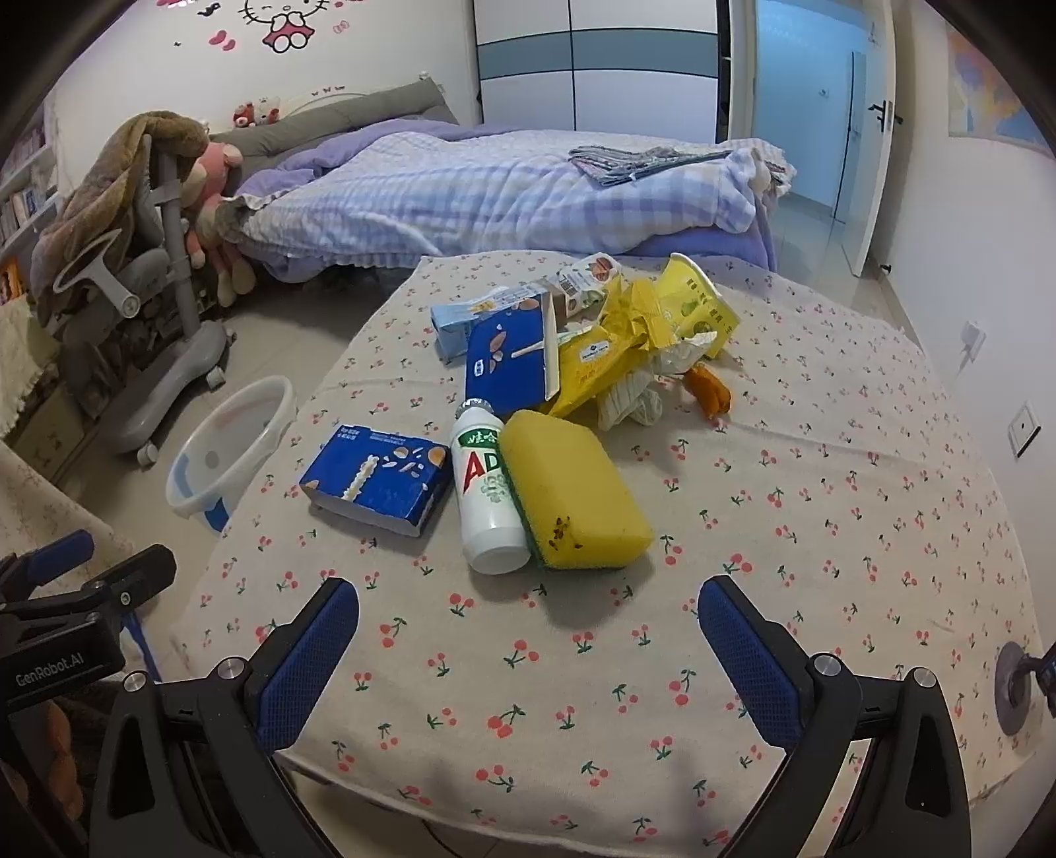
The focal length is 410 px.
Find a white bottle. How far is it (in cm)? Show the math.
Pixel: (484, 487)
Endpoints: (457, 492), (509, 481)
Size in the image = sqrt((509 - 457)^2 + (492 - 481)^2) = 53 px
Physical size ≈ 2.9 cm
Depth = focal length * physical size / size in the image = 410 * 2.9 / 53 = 22.4 cm
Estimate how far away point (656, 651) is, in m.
0.182
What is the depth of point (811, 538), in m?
0.217
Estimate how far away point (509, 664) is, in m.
0.183
